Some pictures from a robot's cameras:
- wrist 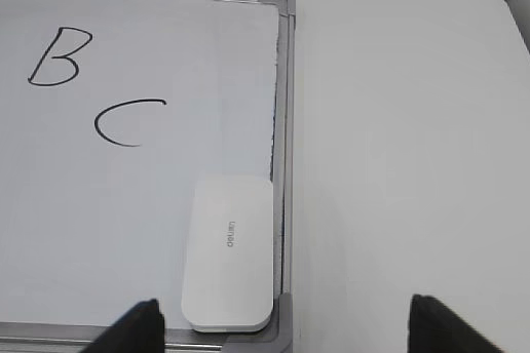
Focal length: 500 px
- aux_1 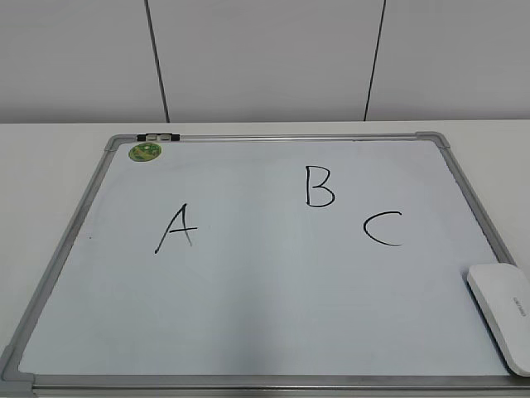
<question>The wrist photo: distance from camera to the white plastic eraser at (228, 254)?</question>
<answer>37.2cm</answer>
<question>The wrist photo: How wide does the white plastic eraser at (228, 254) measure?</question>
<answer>6.2cm</answer>
